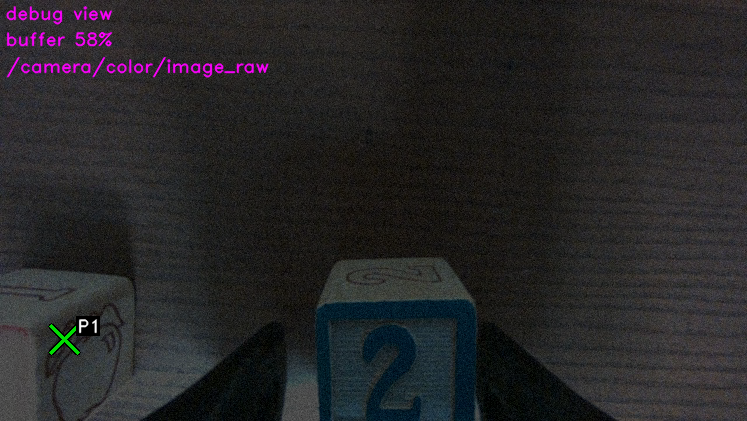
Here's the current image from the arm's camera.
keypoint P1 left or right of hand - Left
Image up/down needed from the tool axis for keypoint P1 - Up
